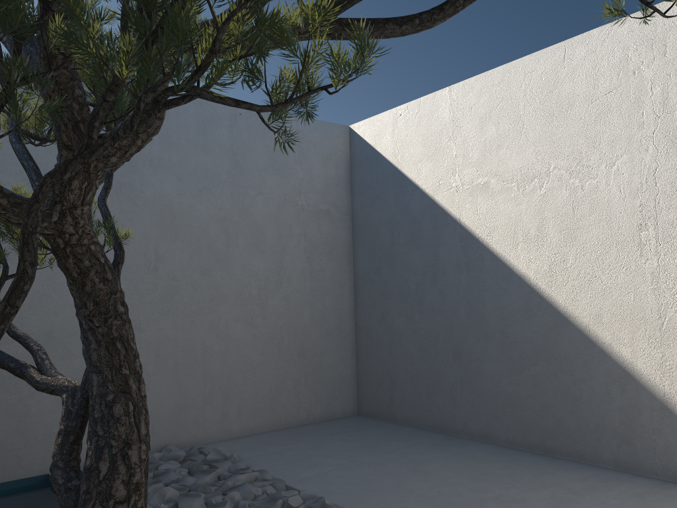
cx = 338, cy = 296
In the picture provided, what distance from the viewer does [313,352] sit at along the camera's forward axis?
208 inches

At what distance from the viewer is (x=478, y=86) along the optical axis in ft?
14.4

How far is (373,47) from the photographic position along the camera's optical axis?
0.70m

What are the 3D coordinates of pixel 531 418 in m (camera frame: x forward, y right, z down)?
(4.09, 1.35, 0.85)

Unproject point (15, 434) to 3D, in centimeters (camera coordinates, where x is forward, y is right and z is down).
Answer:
(380, -210, 90)

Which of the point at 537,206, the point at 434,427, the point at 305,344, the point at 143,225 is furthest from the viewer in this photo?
the point at 305,344

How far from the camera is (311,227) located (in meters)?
5.29

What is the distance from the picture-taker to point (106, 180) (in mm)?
1643

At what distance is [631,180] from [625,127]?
0.33 m

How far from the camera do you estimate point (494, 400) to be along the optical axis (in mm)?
4334

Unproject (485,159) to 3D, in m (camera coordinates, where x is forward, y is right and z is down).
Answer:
(4.35, 1.09, -1.02)

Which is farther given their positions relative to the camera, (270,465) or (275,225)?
(275,225)

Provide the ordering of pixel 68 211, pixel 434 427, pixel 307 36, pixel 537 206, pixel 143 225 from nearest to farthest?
pixel 307 36 < pixel 68 211 < pixel 537 206 < pixel 143 225 < pixel 434 427

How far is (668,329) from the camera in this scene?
336 cm

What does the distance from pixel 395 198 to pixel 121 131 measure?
4.50m

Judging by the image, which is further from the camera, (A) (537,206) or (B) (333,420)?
(B) (333,420)

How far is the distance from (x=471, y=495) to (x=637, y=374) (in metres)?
1.26

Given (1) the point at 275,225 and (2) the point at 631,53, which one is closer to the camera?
(2) the point at 631,53

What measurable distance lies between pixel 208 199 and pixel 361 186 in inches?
59.1

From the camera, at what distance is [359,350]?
218 inches

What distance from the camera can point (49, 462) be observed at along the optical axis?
12.9 ft

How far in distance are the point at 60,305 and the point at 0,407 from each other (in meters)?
0.74

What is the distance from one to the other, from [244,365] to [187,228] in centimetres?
121
